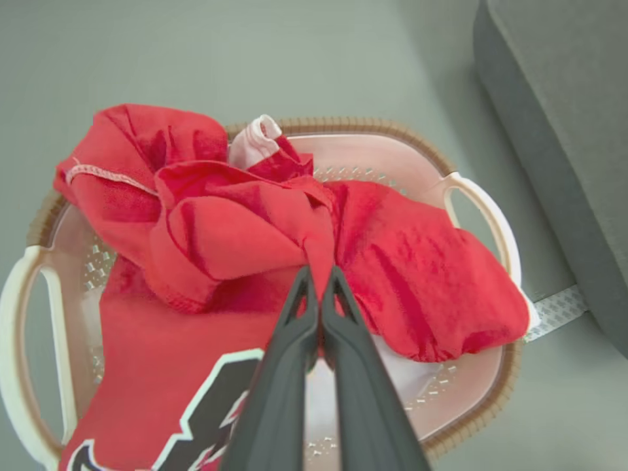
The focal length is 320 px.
Question: Who's closer to the camera, the grey patterned strip located at (557, 306) or the grey fabric seat located at (613, 144)?
Answer: The grey fabric seat.

Question: Check the photo: how much farther is the point at (560, 53) than the point at (371, 249)? Use m.
Answer: 0.112 m.

Question: Which is farther out, the point at (494, 216) or the point at (596, 196)?
Answer: The point at (596, 196).

Question: Need the farther of the point at (73, 86) and the point at (594, 142) from the camera.
Answer: The point at (73, 86).

